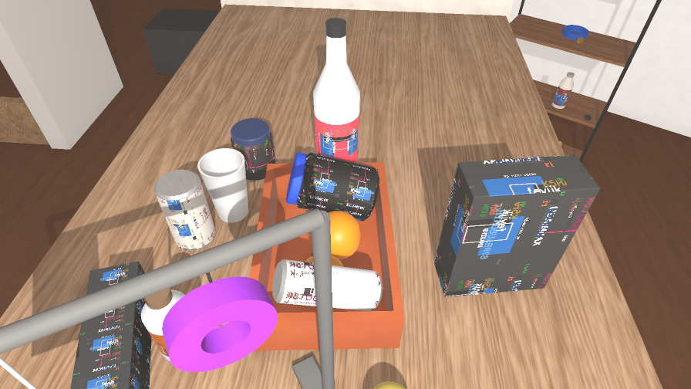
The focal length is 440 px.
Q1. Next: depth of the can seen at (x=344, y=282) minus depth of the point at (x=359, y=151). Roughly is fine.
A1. -35 cm

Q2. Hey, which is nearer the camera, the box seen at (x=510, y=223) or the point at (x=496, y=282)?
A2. the box seen at (x=510, y=223)

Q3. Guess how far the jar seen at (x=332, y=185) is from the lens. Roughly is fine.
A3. 67 cm

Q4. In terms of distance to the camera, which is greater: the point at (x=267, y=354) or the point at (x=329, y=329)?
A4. the point at (x=267, y=354)

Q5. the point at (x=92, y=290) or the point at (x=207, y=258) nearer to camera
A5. the point at (x=207, y=258)

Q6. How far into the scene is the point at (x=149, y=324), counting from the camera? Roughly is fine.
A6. 53 cm

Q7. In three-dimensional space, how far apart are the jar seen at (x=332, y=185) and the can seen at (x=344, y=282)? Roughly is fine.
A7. 17 cm

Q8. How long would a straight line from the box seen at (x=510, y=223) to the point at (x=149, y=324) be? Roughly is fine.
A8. 46 cm

